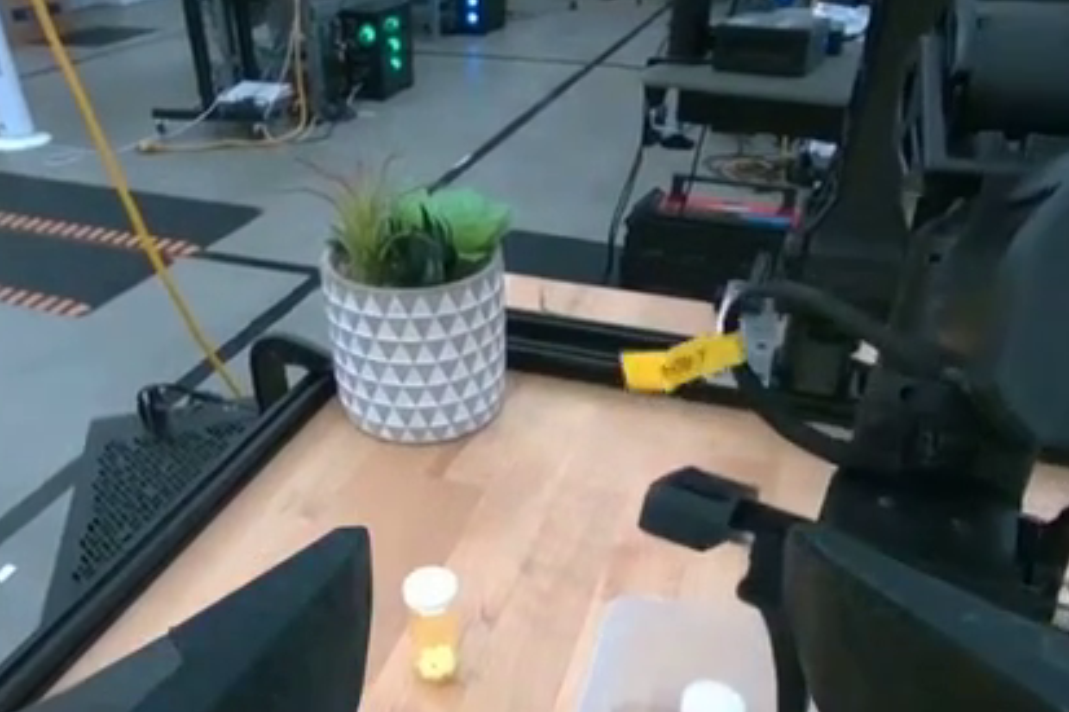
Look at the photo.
Prompt: What is the longest measurement of the potted plant?
Response: It's about 0.176 m long.

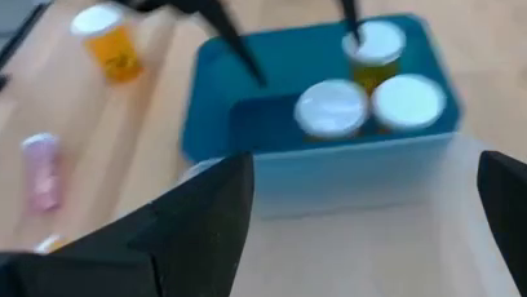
Prompt: What is the longest measurement of the slim pink bottle?
Response: It's about 0.063 m long.

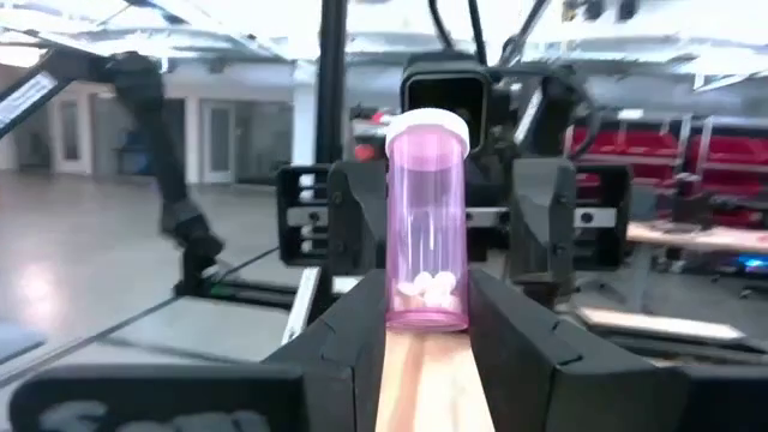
Prompt: What is the longest measurement of the pink medicine bottle?
Response: It's about 0.065 m long.

